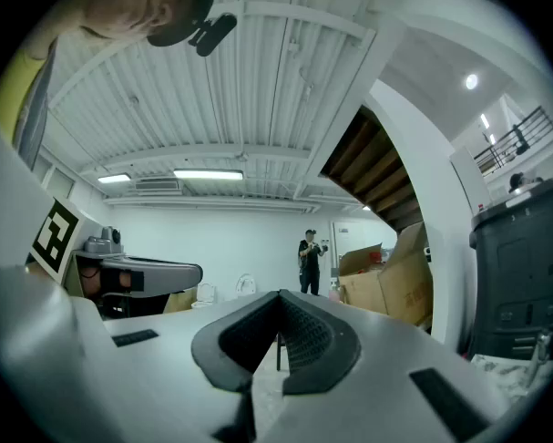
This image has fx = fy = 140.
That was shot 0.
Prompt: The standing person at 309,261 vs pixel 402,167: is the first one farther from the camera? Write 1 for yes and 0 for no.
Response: 1

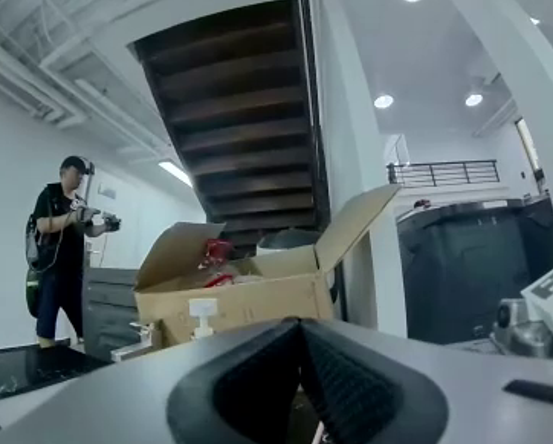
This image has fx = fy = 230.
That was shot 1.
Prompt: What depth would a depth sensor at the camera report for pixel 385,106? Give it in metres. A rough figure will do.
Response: 5.6 meters.

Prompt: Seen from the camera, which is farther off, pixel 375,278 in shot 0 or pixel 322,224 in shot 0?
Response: Pixel 322,224 in shot 0 is further away.

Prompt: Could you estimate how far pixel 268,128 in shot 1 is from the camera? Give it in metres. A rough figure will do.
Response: 1.9 meters, roughly.

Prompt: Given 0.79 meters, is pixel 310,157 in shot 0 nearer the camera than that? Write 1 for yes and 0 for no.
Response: 0

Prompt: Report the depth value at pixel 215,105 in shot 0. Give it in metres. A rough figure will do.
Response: 1.3 meters, roughly.

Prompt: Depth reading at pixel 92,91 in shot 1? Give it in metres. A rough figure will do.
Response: That's 1.6 meters.

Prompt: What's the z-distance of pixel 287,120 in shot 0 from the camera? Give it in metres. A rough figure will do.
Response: It's about 1.6 meters away.

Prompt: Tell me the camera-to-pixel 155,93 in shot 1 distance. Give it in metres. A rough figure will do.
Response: Estimated at 1.6 meters.

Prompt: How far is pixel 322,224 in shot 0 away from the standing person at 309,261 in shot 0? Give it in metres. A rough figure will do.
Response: My estimate is 1.2 meters.

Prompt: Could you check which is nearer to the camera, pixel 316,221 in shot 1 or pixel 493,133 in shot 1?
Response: Pixel 316,221 in shot 1 is closest.

